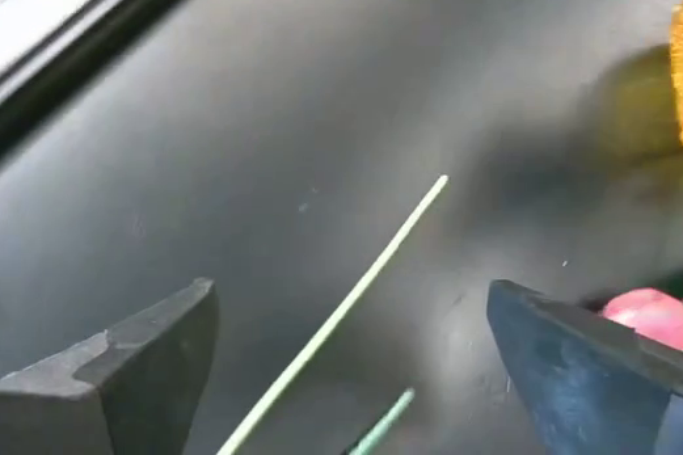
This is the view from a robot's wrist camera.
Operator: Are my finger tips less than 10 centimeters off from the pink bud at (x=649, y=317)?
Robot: No
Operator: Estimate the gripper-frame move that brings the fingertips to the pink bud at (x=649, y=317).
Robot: Right 13.4 centimeters, then down 4.6 centimeters, then forward 6.2 centimeters
